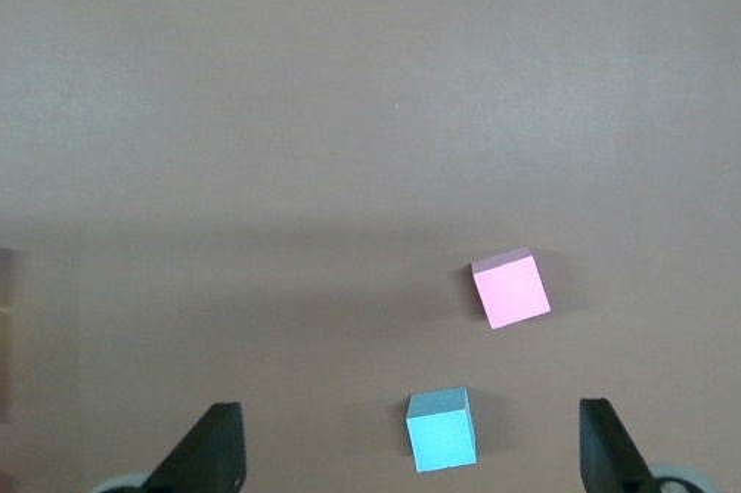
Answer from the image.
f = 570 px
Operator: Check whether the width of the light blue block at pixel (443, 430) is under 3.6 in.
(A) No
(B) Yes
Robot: B
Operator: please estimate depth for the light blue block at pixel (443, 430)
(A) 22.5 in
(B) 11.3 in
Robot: A
